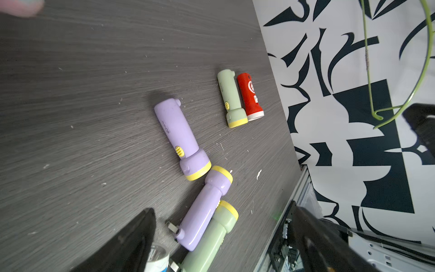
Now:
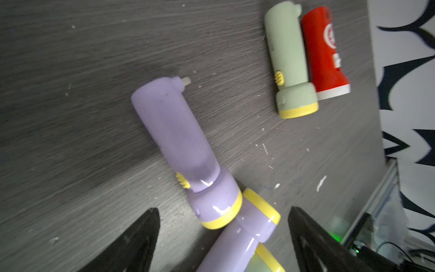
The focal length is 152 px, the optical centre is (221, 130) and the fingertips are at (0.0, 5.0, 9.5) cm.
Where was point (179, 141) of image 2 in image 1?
[178, 129]
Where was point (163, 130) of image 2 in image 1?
[172, 122]
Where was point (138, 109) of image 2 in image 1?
[157, 113]
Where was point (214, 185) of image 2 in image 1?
[196, 153]
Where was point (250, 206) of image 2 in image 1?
[216, 172]
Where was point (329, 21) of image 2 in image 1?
[250, 79]
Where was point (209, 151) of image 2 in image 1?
[193, 136]
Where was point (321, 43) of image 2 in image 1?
[247, 89]
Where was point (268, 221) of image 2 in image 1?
[227, 179]
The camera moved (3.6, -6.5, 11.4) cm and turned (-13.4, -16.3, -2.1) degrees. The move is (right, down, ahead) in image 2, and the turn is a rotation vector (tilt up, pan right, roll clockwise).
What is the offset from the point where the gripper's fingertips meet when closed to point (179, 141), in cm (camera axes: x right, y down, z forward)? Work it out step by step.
Match in image 1: (178, 129)
Lens distortion: small
With the camera's turn undone = (178, 129) rotated by (13.4, 16.3, 2.1) degrees = (223, 92)
Shift in y = 92 - 141 = -49 px
Pixels from centre = 92 - 130 = -38 px
Depth = (focal length * move down - pixels from centre * move ahead) / shift = (152 * (-6.5) - (-38) * 11.4) / (-49) = (-988 - (-433.2)) / (-49) = -554.8 / (-49) = 11.3 cm
Right of the camera = (x - centre x) * depth / focal length = (179 - 221) * 11.3 / 152 = -3.1 cm
Down from the camera = (y - centre y) * depth / focal length = (141 - 130) * 11.3 / 152 = 0.8 cm
Offset = (right, down, depth) - fingertips = (-3.1, 0.8, 11.3) - (0.0, 5.0, 9.5) = (-3.1, -4.2, 1.8) cm
If I closed now, would that point be between the fingertips? no
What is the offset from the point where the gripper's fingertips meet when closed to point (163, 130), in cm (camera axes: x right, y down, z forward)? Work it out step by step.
Match in image 1: (172, 122)
Lens distortion: small
With the camera's turn undone = (172, 122) rotated by (13.4, 16.3, 2.1) degrees = (217, 85)
Shift in x = 217 - 163 = 54 px
Pixels from centre = 217 - 221 = -4 px
Depth = (focal length * move right - pixels from centre * move ahead) / shift = (152 * 3.6 - (-4) * 11.4) / 54 = (547.2 - (-45.6)) / 54 = 592.8 / 54 = 11.0 cm
Right of the camera = (x - centre x) * depth / focal length = (163 - 221) * 11.0 / 152 = -4.2 cm
Down from the camera = (y - centre y) * depth / focal length = (130 - 130) * 11.0 / 152 = 0.0 cm
Offset = (right, down, depth) - fingertips = (-4.2, 0.0, 11.0) - (0.0, 5.0, 9.5) = (-4.2, -5.0, 1.5) cm
If I closed now, would that point be between the fingertips? no
